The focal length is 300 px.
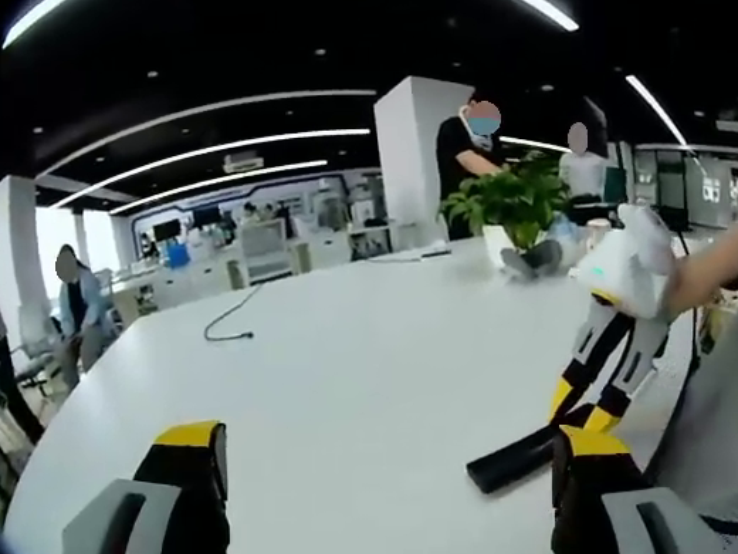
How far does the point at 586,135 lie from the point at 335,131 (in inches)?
170.19

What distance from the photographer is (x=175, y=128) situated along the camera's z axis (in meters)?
3.20

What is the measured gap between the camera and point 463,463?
21.9 cm

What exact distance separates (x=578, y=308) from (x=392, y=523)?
490mm

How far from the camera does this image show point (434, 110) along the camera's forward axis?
3.06 metres

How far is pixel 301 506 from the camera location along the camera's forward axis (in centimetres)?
19.6

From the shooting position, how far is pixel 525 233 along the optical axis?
0.71 m

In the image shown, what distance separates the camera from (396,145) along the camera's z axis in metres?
3.52

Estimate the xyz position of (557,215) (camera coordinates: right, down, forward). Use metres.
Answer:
(0.500, -0.169, 0.680)

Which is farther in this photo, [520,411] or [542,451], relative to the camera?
[520,411]

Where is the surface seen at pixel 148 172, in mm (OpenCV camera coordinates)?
(-4253, -1971, 4330)

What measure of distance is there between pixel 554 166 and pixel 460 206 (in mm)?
325

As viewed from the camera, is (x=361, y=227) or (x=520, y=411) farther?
(x=361, y=227)

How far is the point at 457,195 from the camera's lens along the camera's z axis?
33.97 inches

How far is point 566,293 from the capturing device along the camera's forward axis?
545 millimetres

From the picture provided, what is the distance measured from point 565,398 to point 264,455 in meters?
0.30

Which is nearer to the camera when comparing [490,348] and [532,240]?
[490,348]
